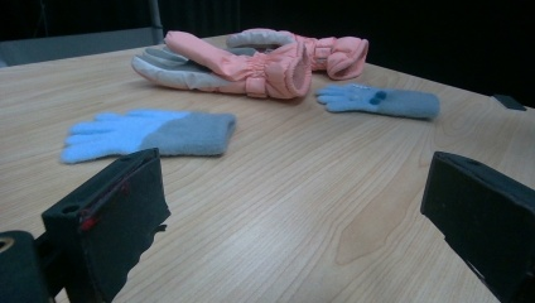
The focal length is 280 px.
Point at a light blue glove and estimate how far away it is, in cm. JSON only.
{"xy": [415, 104], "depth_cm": 29.8}
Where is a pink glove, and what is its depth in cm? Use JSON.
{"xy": [337, 54], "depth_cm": 37.6}
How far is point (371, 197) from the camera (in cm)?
19.3
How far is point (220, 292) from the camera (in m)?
0.132
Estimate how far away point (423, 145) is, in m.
0.254
